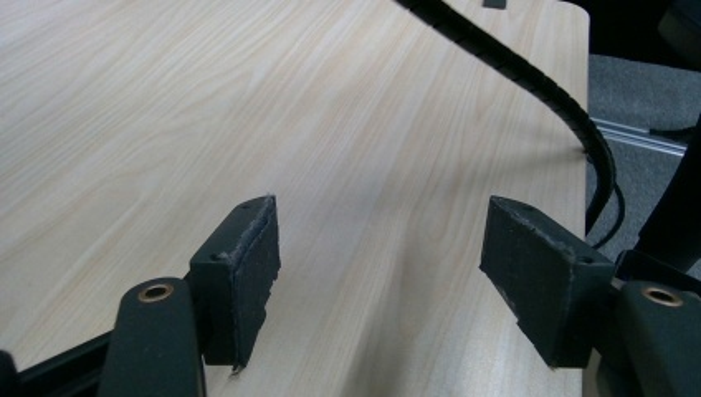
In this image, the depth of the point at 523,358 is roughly 5.8 inches.
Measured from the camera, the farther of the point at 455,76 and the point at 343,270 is the point at 455,76.
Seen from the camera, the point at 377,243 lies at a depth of 7.1 inches.
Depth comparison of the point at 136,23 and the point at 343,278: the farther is the point at 136,23.
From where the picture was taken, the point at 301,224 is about 7.4 inches away.
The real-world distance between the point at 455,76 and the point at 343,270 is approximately 6.9 inches.
